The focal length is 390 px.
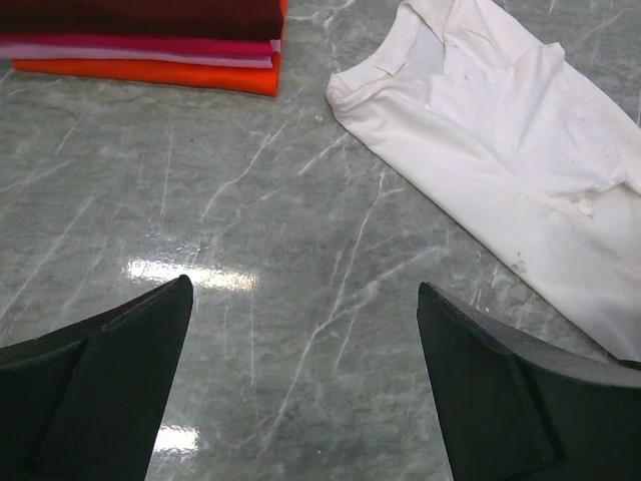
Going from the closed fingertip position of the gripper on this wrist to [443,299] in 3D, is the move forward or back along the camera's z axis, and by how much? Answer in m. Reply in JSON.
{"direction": "back", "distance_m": 0.027}

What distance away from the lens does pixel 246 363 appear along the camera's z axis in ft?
1.102

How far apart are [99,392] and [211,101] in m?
0.347

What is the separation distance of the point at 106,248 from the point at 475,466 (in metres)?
0.331

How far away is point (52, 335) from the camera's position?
91 millimetres

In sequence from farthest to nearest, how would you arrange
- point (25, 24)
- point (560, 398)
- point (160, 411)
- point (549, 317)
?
point (549, 317) > point (25, 24) > point (160, 411) > point (560, 398)

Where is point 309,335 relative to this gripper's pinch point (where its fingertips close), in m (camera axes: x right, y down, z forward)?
(-0.002, 0.065, 0.202)

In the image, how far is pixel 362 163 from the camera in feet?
1.309

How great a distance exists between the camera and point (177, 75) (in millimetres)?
365

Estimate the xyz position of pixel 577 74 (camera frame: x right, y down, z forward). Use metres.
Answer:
(0.314, -0.205, 0.471)

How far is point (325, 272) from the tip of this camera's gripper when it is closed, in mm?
218

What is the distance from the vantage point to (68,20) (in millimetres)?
308

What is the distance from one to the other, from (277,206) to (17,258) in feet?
0.729

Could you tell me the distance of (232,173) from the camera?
0.371 meters

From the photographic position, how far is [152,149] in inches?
14.26

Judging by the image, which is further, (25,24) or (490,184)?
(490,184)

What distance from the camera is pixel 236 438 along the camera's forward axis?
0.321 meters

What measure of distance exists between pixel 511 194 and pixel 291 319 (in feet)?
0.893

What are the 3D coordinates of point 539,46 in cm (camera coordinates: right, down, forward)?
(26.7, -23.8, 47.0)

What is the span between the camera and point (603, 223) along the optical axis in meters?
0.438

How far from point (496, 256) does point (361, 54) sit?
26.1 cm

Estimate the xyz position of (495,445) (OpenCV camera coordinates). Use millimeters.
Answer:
(38, 43, 83)

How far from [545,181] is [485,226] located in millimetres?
100

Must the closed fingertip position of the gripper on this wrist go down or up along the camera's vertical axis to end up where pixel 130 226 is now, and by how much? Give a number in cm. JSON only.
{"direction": "up", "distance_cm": 3.2}

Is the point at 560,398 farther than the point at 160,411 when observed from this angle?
No

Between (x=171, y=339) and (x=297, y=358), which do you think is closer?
(x=171, y=339)

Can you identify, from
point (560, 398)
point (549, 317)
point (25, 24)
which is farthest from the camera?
point (549, 317)
